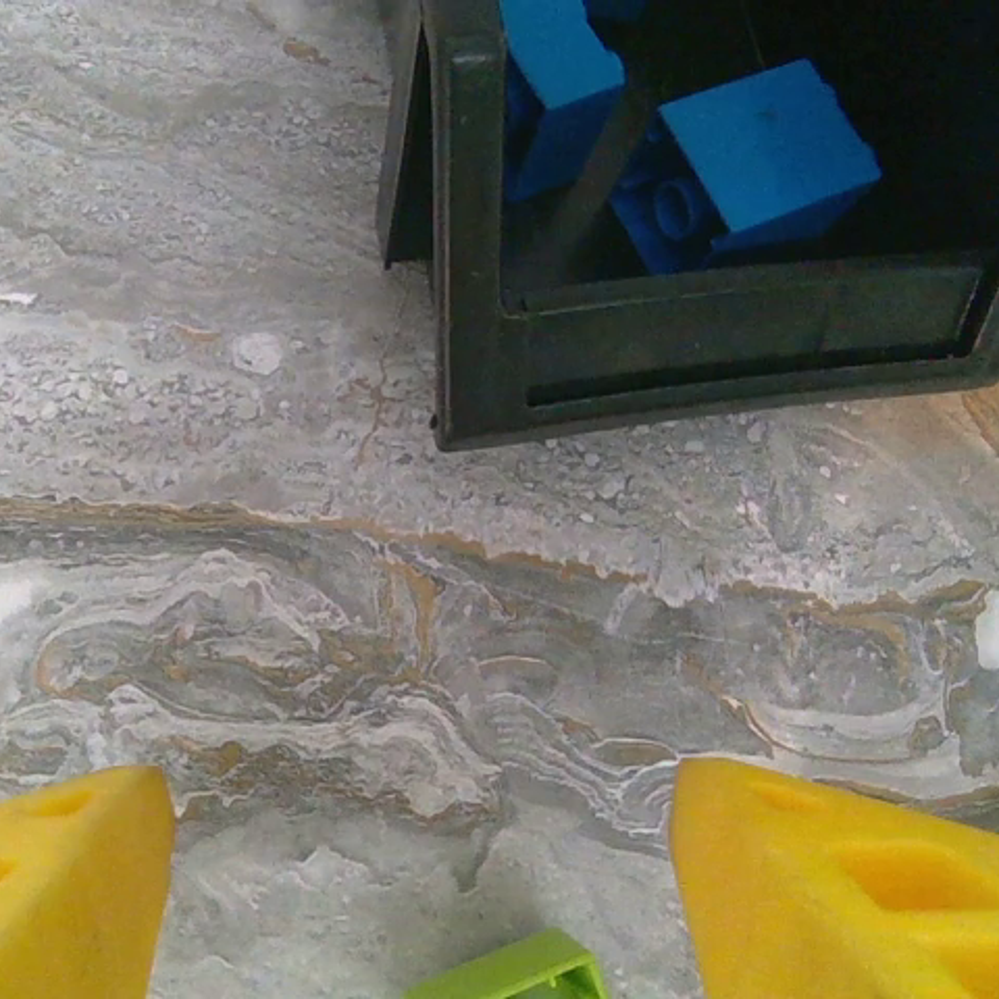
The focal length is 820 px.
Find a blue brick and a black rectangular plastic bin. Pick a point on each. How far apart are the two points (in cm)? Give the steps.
Blue brick: pixel (750, 165), depth ≈ 16.5 cm
Black rectangular plastic bin: pixel (929, 290), depth ≈ 15.1 cm
Offset across the image ≈ 4.0 cm
Depth offset = 16.5 − 15.1 = 1.4 cm
Distance = √(offset across the image² + depth offset²) = √(4.0² + 1.4²) = 4.2 cm
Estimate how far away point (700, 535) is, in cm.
17.9
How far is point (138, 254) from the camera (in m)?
0.182
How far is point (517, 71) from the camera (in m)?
0.168
